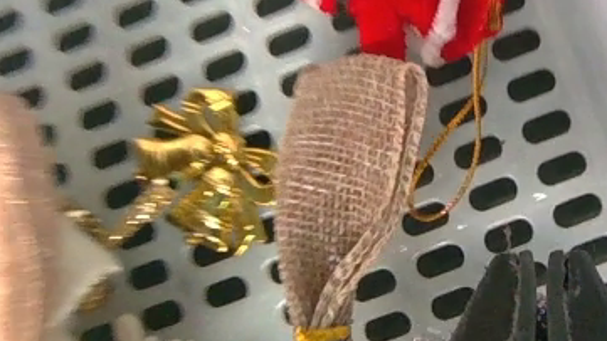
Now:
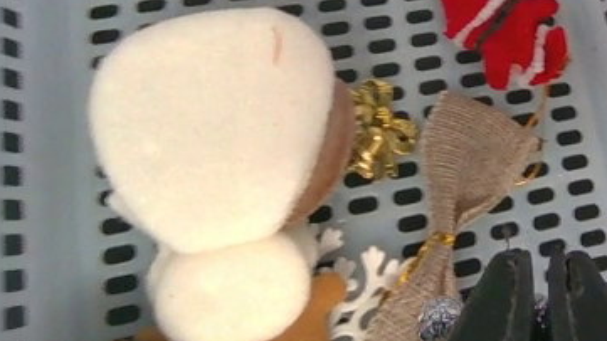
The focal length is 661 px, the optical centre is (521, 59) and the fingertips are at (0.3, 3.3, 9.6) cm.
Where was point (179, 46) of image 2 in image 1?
out of view
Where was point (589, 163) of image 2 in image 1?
[588, 165]
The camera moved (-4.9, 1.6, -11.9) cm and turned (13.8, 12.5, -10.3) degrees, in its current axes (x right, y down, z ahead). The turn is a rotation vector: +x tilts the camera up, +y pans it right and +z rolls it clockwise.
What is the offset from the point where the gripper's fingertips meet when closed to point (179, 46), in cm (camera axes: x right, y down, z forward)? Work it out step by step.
Same point in image 1: out of view, so can't triangulate
Depth ≈ 20.6 cm
Right of the camera = (x - centre x) * depth / focal length = (179 - 521) * 20.6 / 661 = -10.7 cm
Down from the camera = (y - centre y) * depth / focal length = (46 - 59) * 20.6 / 661 = -0.4 cm
From the fingertips = (right, down, depth) - fingertips = (-10.7, -0.4, 20.6) - (0.3, 3.3, 9.6) = (-11.0, -3.7, 11.0) cm
Between the fingers? no
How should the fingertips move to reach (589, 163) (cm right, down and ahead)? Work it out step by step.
Same point in image 1: (588, 165)
Lens distortion: small
Corrected for the turn = (588, 165) rotated by (-13.8, -12.5, 10.3) degrees = (406, 337)
Disparity in x = 406 - 589 = -183 px
Pixels from centre = 406 - 521 = -115 px
Depth = (focal length * move right - pixels from centre * move ahead) / disparity = (661 * (-4.9) - (-115) * (-11.9)) / (-183) = (-3238.9 - 1368.5) / (-183) = -4607.4 / (-183) = 25.2 cm
Right of the camera = (x - centre x) * depth / focal length = (589 - 521) * 25.2 / 661 = 2.6 cm
Down from the camera = (y - centre y) * depth / focal length = (163 - 59) * 25.2 / 661 = 4.0 cm
From the fingertips = (right, down, depth) - fingertips = (2.6, 4.0, 25.2) - (0.3, 3.3, 9.6) = (2.3, 0.7, 15.6) cm
Between the fingers? no
